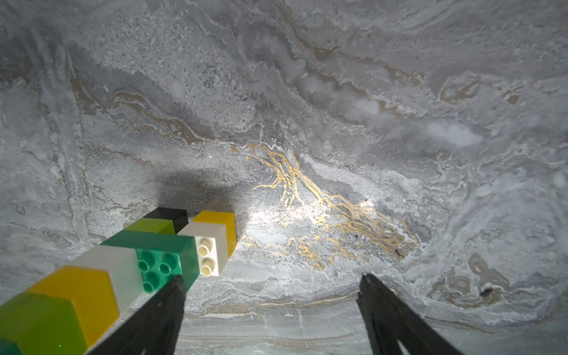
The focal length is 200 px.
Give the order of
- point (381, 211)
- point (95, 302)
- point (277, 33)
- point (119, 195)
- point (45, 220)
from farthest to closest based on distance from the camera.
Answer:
point (45, 220) > point (119, 195) > point (381, 211) > point (277, 33) > point (95, 302)

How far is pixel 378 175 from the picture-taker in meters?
0.149

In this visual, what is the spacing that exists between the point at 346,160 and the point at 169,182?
0.155m

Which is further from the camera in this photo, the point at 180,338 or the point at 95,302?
the point at 180,338

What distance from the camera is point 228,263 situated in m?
0.198

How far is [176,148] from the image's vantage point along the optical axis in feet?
0.563

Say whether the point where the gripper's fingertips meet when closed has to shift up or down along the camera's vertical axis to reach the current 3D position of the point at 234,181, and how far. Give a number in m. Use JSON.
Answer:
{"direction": "up", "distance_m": 0.044}

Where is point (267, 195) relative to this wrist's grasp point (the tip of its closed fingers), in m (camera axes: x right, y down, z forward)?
(-0.007, -0.033, 0.074)

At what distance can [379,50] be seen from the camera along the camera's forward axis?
12.7 centimetres

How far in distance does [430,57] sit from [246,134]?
131mm

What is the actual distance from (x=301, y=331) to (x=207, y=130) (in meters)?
0.209

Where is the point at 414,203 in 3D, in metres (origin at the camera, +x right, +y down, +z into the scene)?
(0.105, 0.021, 0.150)

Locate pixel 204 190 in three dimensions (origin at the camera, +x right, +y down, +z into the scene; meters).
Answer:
(-0.063, 0.015, 0.178)

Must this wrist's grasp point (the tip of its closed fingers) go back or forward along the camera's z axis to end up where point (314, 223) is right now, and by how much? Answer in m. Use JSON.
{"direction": "forward", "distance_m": 0.073}

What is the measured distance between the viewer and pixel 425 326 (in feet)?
0.209

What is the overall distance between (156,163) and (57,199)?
138mm

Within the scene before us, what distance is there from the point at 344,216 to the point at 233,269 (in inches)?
4.68

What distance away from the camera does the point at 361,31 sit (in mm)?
126

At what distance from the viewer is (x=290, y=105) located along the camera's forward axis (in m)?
0.146

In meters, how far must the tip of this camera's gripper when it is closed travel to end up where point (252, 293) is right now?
0.129

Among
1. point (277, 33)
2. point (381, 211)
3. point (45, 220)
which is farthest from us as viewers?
point (45, 220)

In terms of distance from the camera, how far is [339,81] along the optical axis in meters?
0.136

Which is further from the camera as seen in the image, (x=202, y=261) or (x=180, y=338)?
(x=180, y=338)

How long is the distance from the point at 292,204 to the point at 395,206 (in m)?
0.080

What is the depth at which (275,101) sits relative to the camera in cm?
14.7

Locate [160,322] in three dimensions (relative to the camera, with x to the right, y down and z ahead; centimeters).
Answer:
(-4.3, 5.3, 7.5)

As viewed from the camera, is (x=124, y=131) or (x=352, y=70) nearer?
(x=352, y=70)
